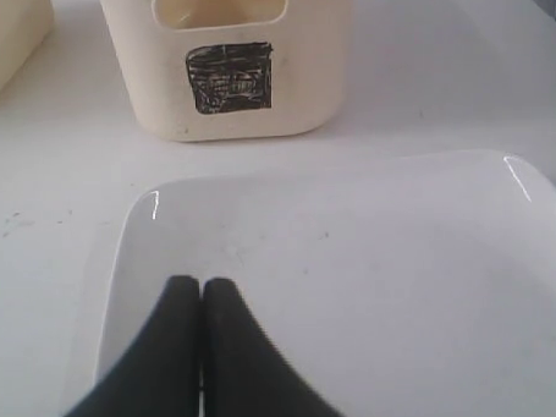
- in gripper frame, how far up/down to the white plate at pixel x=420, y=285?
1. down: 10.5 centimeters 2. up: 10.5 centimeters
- 1
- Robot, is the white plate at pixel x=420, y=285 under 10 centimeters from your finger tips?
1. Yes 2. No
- 2
